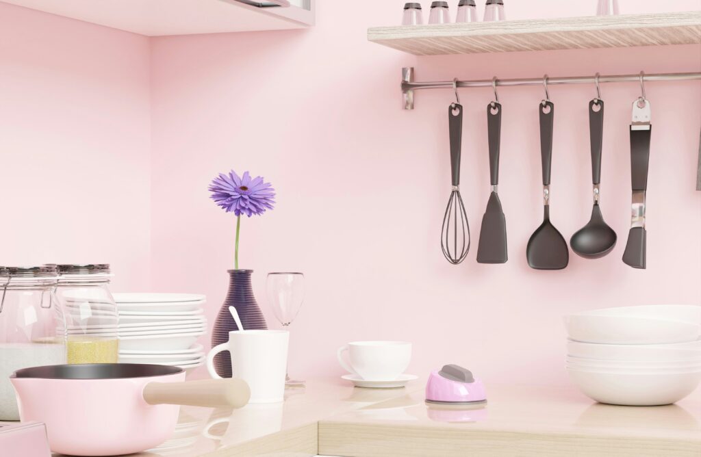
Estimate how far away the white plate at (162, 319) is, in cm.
293.5
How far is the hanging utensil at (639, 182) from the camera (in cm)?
298.1
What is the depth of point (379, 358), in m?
3.005
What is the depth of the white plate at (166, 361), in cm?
295.3
